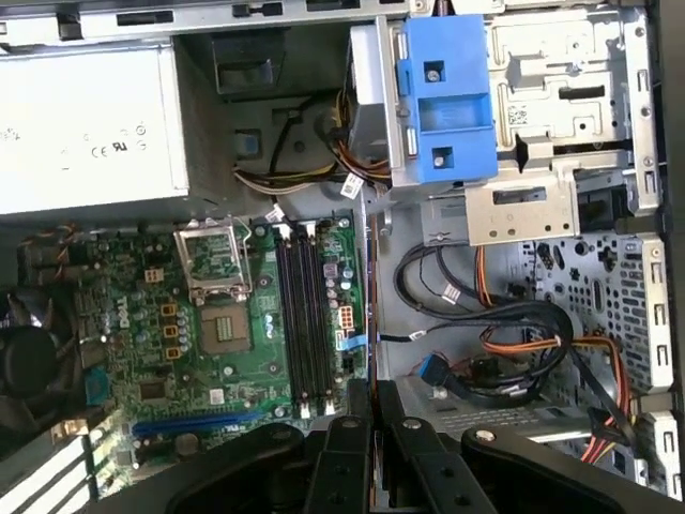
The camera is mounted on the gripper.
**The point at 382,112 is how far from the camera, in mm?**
approx. 238 mm

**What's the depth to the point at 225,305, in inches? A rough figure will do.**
approx. 14 in

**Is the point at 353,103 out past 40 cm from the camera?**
no

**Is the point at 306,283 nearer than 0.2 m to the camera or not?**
no

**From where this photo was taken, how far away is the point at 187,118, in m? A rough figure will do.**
approx. 0.23 m

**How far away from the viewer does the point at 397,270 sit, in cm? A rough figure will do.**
approx. 37 cm

